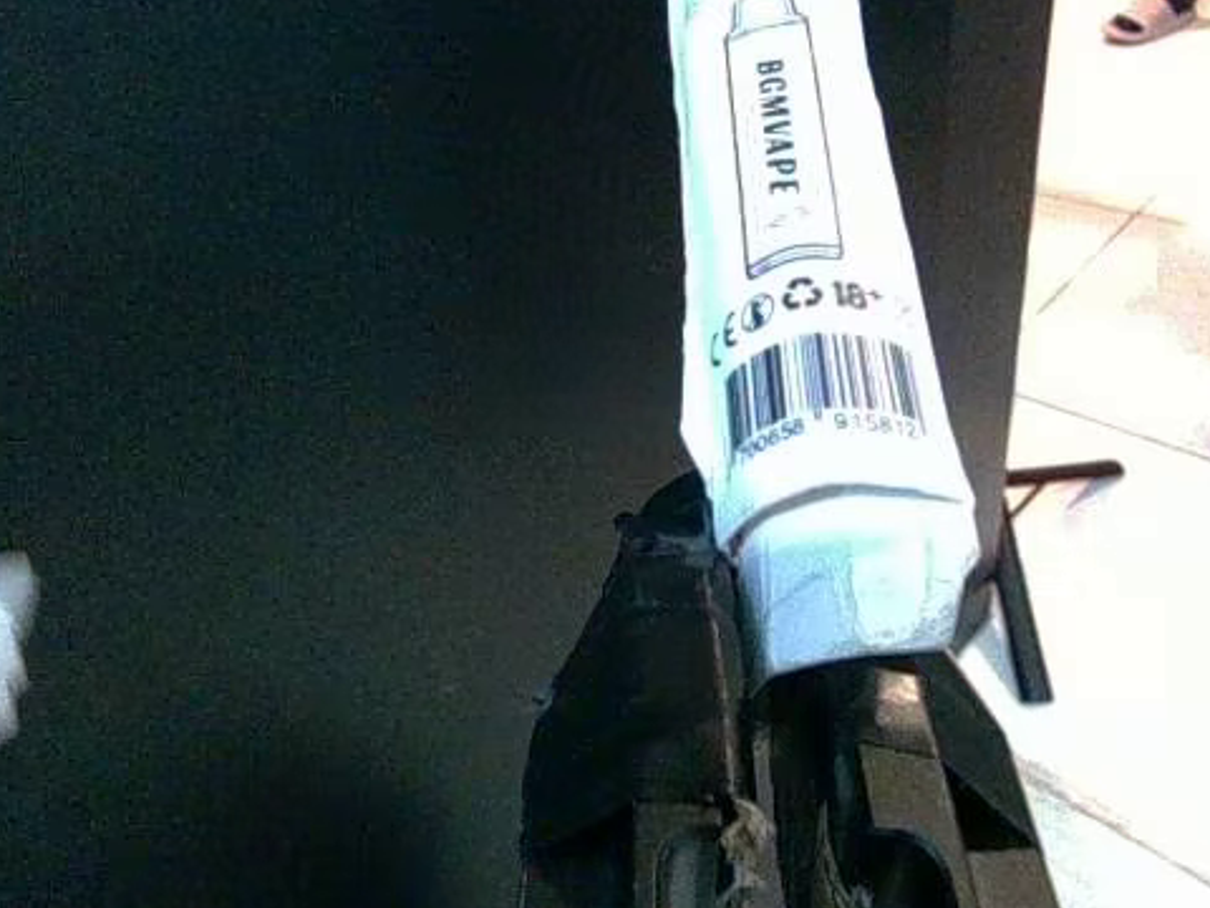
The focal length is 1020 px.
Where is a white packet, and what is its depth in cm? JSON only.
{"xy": [820, 440], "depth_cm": 7.8}
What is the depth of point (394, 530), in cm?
37.8
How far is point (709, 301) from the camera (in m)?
0.095
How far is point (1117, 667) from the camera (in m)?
0.890
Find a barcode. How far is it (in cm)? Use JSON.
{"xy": [815, 372], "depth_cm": 8.2}
